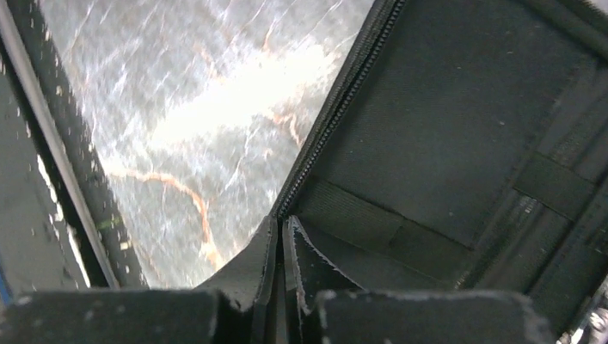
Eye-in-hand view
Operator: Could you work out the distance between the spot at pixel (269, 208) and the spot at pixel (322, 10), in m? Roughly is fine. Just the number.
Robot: 0.10
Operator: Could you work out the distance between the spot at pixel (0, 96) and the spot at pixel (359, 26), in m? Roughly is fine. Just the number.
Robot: 0.21
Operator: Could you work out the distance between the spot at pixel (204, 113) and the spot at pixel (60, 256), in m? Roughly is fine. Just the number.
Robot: 0.13
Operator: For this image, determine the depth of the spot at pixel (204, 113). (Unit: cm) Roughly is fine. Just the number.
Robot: 19
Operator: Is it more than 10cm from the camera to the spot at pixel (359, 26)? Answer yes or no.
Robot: Yes
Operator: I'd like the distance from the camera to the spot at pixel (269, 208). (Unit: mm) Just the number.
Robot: 192
